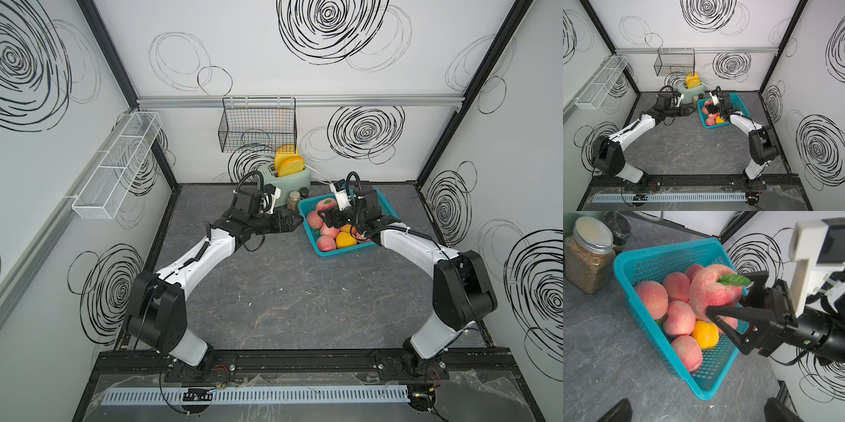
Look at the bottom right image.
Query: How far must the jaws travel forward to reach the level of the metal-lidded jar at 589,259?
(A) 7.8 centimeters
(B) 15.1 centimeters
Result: B
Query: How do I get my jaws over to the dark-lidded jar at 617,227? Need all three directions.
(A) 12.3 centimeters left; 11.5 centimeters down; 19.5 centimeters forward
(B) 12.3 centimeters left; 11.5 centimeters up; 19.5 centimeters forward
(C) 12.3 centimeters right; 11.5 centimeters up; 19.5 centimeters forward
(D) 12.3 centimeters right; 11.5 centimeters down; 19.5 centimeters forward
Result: B
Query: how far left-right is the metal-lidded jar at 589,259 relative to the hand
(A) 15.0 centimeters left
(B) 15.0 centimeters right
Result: A
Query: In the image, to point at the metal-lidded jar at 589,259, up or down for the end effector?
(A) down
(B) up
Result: B
